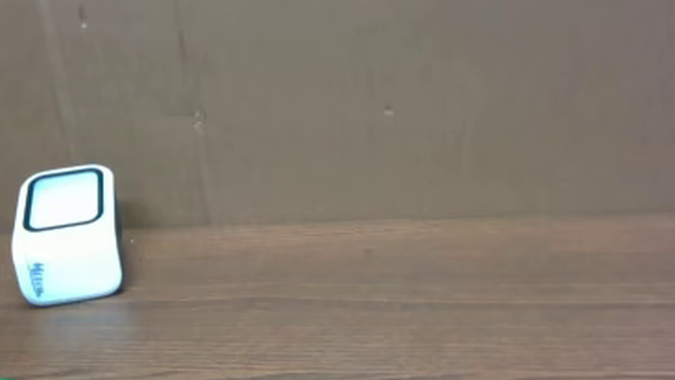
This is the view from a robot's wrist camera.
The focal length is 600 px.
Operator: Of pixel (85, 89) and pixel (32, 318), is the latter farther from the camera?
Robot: No.
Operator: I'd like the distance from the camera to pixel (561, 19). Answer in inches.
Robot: Approximately 22.2 in.
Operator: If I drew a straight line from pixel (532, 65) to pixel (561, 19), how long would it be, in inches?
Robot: Estimated: 1.7 in.
